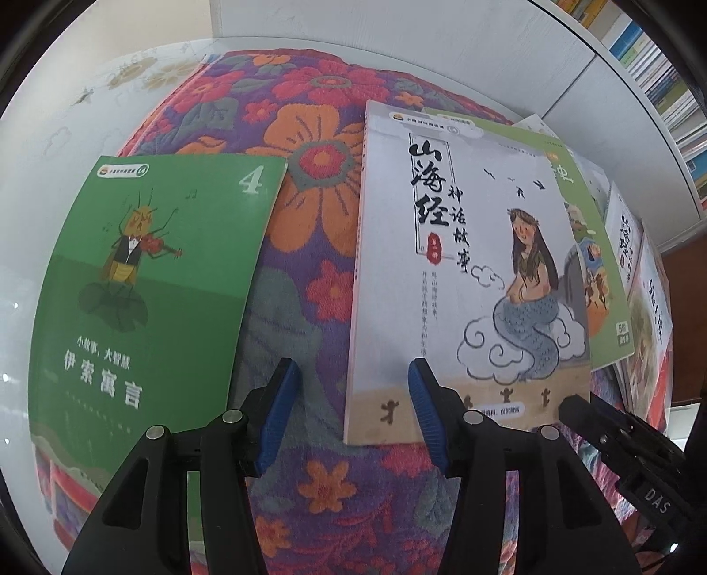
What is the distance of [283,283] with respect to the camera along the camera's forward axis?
129mm

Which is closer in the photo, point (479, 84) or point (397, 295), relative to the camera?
point (397, 295)

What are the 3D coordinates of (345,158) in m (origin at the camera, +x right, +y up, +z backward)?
(-0.003, 0.087, -0.157)

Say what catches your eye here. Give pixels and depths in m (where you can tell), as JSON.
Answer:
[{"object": "white table", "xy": [66, 133]}, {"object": "violin-playing insect", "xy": [129, 251], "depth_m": 0.114}, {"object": "mermaid", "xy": [527, 317], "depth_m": 0.139}, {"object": "light green book", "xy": [588, 248]}, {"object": "flowered cloth", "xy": [305, 221], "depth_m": 0.140}]

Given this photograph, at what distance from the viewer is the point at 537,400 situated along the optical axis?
0.127 m

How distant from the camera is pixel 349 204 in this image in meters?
0.149

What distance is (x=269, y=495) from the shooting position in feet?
0.323

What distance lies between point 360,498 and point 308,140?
21.0cm

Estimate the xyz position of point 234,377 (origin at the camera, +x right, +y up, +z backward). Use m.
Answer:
(-0.053, -0.038, -0.113)

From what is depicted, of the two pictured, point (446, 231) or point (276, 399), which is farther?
point (446, 231)

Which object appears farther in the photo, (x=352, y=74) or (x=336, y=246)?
(x=352, y=74)

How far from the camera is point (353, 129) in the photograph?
0.165 meters

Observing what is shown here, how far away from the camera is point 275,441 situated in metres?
0.078

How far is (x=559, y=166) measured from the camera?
0.178m

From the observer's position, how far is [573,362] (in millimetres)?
132

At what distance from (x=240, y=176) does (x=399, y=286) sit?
0.360 feet

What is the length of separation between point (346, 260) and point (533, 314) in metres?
0.118

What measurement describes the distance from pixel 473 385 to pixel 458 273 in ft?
0.202
